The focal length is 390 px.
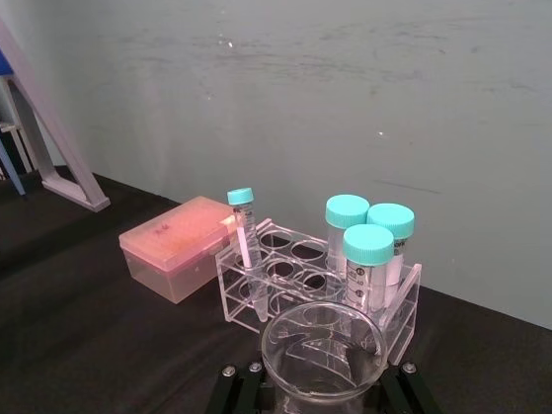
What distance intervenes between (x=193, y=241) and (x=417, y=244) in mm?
471

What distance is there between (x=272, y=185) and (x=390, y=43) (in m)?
0.40

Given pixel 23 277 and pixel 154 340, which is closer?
pixel 154 340

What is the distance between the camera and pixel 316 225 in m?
0.85

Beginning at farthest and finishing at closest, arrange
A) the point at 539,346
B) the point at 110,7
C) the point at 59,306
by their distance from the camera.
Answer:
1. the point at 110,7
2. the point at 59,306
3. the point at 539,346

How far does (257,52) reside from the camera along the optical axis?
74.9 centimetres

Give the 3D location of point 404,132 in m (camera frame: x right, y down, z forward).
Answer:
(0.215, -0.124, 0.642)

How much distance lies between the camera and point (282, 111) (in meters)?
0.77

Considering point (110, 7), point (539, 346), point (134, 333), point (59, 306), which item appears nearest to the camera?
point (539, 346)

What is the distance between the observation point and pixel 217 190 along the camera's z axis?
1008 millimetres

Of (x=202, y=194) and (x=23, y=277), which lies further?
(x=202, y=194)

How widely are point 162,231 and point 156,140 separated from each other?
70.9 cm

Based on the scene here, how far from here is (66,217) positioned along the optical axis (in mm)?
585

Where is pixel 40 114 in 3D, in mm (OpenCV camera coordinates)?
(-321, -127, 533)

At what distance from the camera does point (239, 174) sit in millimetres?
931

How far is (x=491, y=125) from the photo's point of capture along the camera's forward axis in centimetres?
55.8

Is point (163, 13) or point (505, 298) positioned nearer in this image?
point (505, 298)

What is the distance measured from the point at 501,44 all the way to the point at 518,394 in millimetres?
438

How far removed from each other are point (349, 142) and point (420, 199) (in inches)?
6.40

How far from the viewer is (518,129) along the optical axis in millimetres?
539

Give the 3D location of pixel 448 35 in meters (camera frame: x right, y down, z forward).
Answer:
(0.247, -0.246, 0.540)

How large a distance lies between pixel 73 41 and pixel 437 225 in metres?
1.09

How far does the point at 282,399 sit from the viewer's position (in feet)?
0.43
